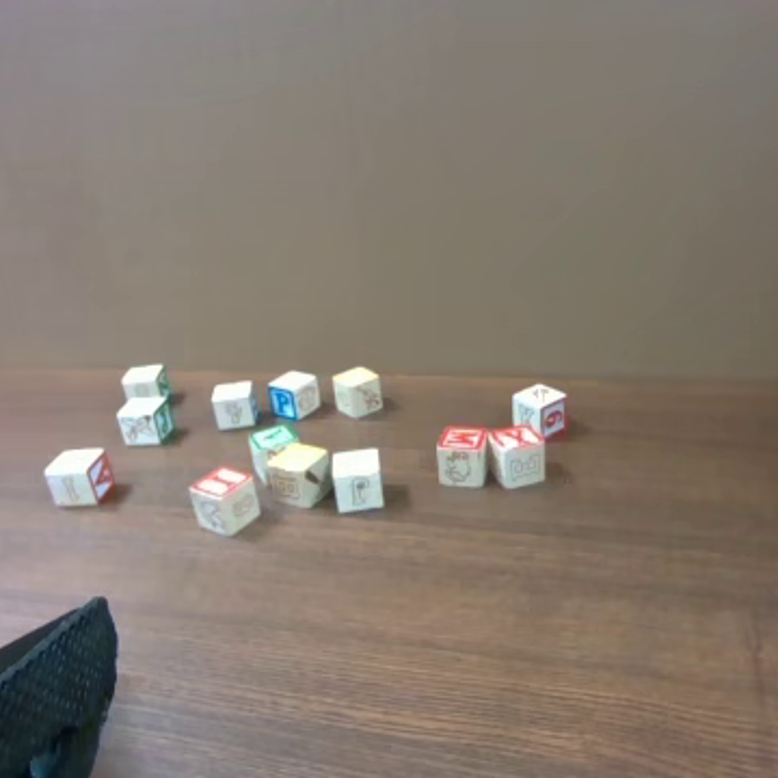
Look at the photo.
If the image were flipped left-to-right, on which side of the red-faced cube at (223, 489) would the cream cube at (78, 474) be, left or right? Answer in JSON.
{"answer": "right"}

Poking the cream cube at (78, 474) so it drifts toward the red-faced cube at (223, 489): left or right side, as the camera sees it? Answer in JSON.
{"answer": "left"}

